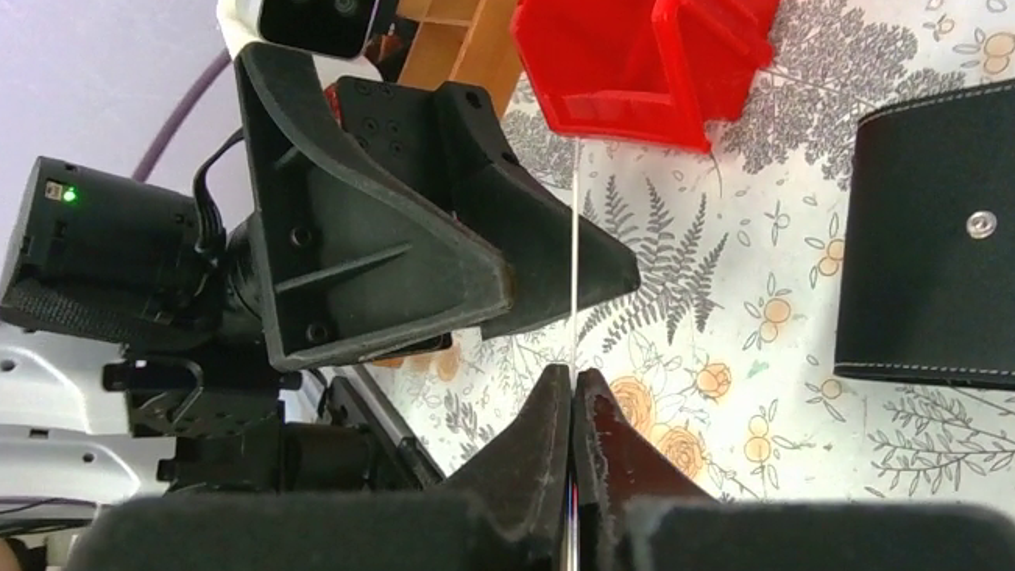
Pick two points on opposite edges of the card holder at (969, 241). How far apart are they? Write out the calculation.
Physical span ≈ 10.5 cm
Edges: (985, 386), (1012, 81)
Span in the image = sqrt((1012 - 985)^2 + (386 - 81)^2) = 306 px
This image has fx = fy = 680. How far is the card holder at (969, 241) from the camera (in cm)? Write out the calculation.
Depth = focal length * physical span / span in the image = 680 * 10.5 / 306 = 23.3 cm
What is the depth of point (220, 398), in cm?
31.1
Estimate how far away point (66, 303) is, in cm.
24.3
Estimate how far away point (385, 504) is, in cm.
3.4
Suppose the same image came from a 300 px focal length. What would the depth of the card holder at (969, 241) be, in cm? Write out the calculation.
Depth = focal length * physical span / span in the image = 300 * 10.5 / 306 = 10.3 cm
